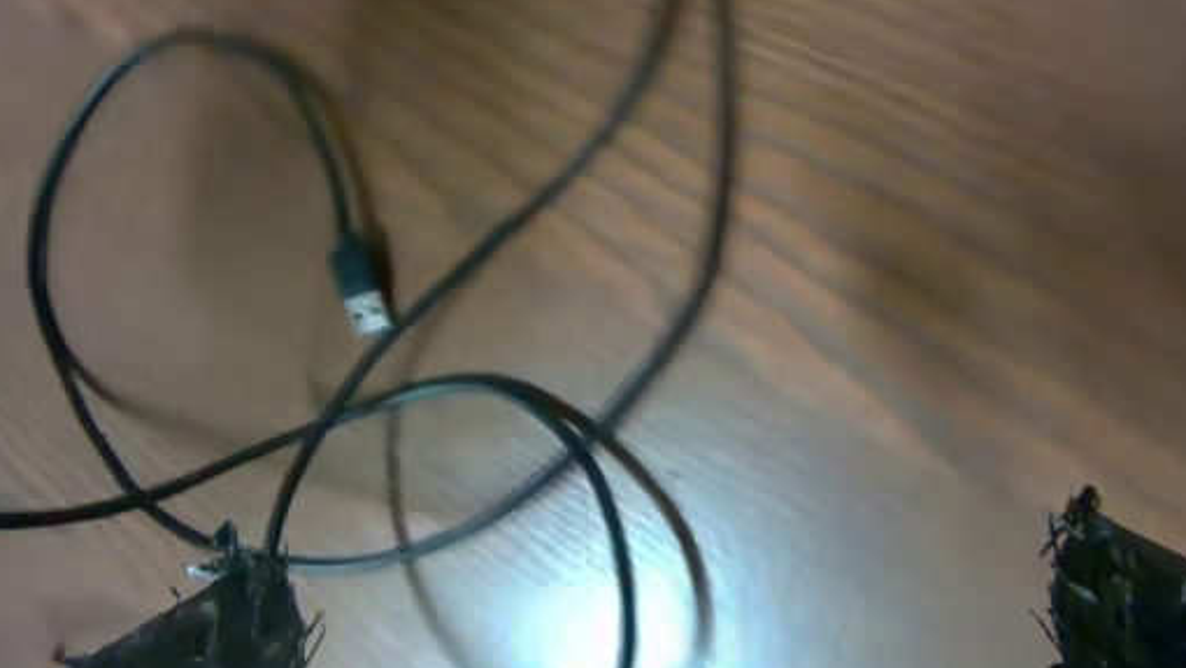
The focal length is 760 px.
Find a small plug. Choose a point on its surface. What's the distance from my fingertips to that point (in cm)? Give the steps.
Where the fingertips would meet: at (652, 609), depth: about 9.5 cm
Small plug: at (359, 285), depth: about 25.3 cm
Ahead = object depth - fingertip depth = 25.3 - 9.5 = 15.8 cm
Right of the fingertips: about -9.9 cm
Down from the fingertips: about -5.1 cm
Distance = sqrt(ahead^2 + right^2 + down^2) = sqrt(15.8^2 + (-9.9)^2 + (-5.1)^2) = 19.3 cm
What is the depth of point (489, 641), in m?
0.238
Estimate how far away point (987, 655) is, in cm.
19.4
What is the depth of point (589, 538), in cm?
22.9
